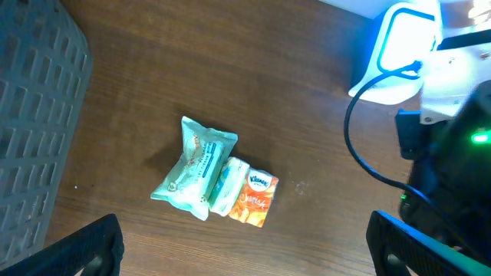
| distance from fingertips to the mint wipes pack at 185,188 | 239 mm |
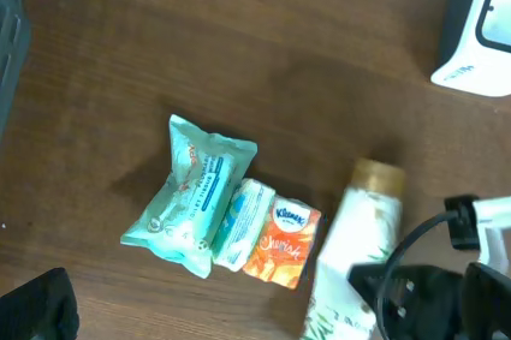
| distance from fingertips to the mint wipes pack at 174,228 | 239 mm |
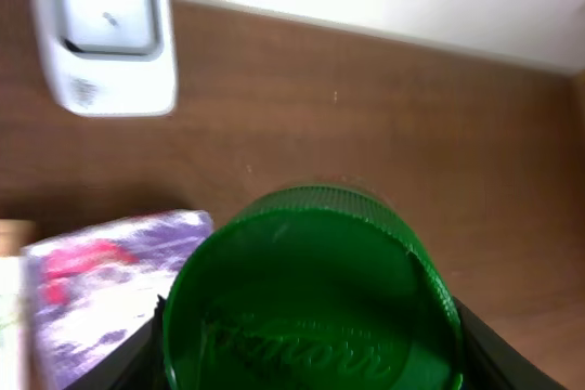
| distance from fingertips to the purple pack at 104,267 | 215 mm |
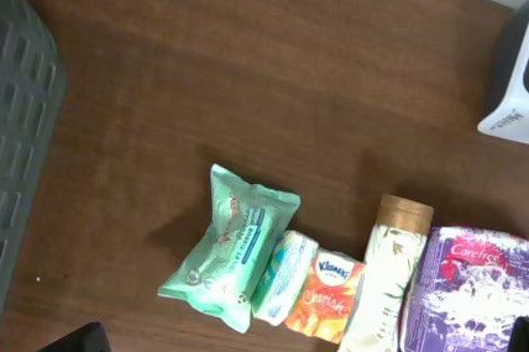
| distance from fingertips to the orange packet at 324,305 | 259 mm |
